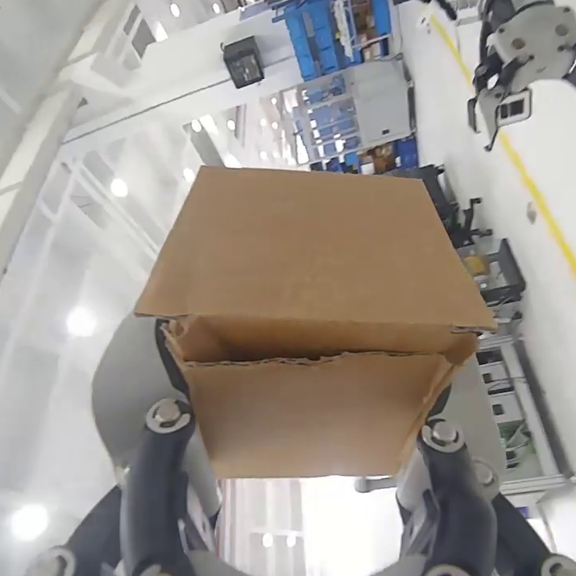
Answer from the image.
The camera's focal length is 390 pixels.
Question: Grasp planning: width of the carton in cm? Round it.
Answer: About 8 centimeters.

